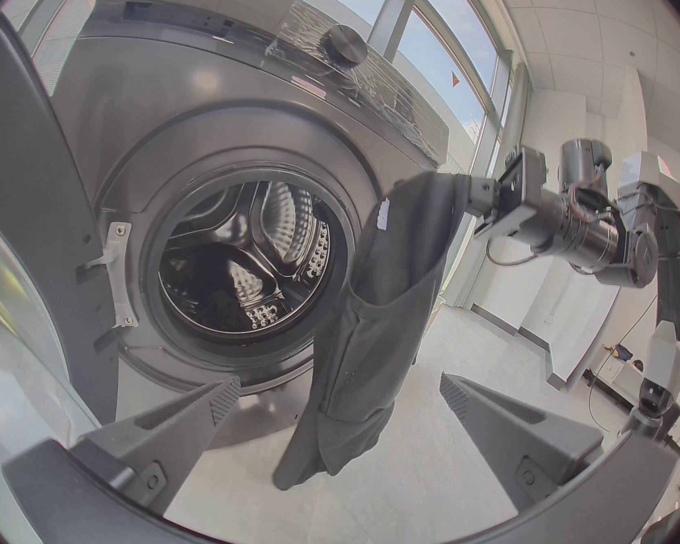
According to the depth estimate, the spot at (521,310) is 1792 mm from the camera.
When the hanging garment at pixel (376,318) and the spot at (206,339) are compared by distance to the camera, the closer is the hanging garment at pixel (376,318).
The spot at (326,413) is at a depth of 193 mm.
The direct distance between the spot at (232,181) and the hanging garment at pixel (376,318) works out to 201 mm.
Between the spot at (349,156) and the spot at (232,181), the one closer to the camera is the spot at (232,181).
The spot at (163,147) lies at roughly 147 mm from the camera.
